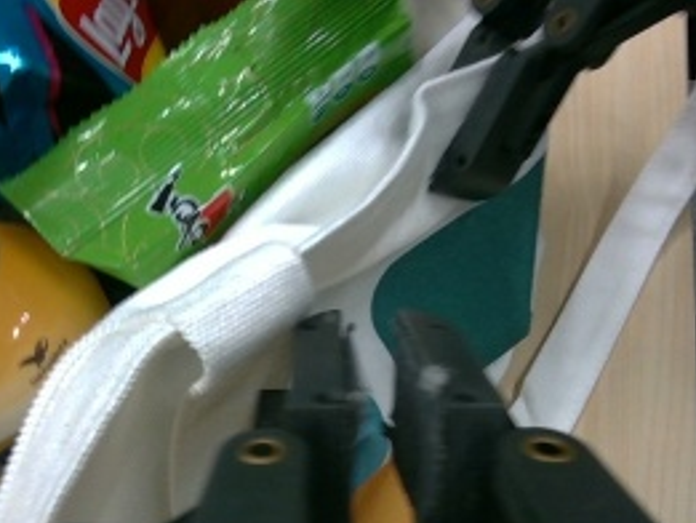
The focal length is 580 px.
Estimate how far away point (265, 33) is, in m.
0.145
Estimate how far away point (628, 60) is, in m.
0.320
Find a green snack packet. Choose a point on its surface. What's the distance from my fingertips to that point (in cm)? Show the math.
Where the fingertips would meet: at (371, 356), depth ≈ 11.4 cm
Green snack packet: at (214, 145), depth ≈ 14.2 cm
Forward = object depth − fingertip depth = 14.2 − 11.4 = 2.8 cm
Right of the fingertips ≈ -3.6 cm
Down from the fingertips ≈ -5.0 cm
Total distance = √(forward² + right² + down²) = √(2.8² + (-3.6)² + (-5.0)²) = 6.8 cm
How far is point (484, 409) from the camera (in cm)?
7.6
